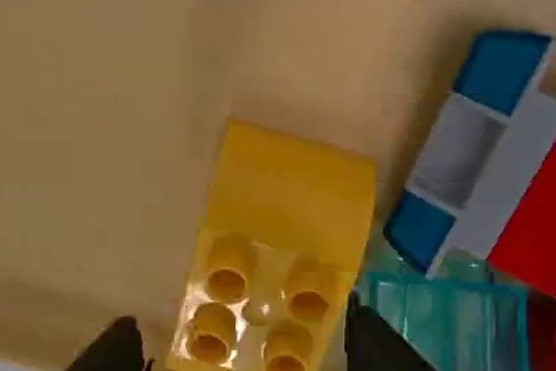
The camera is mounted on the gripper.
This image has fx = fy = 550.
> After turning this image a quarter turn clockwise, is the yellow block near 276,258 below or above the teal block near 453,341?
Above
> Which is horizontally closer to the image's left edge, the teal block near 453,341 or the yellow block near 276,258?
The yellow block
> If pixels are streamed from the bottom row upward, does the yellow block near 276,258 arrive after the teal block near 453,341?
Yes
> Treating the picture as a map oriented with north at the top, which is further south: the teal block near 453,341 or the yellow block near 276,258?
The teal block
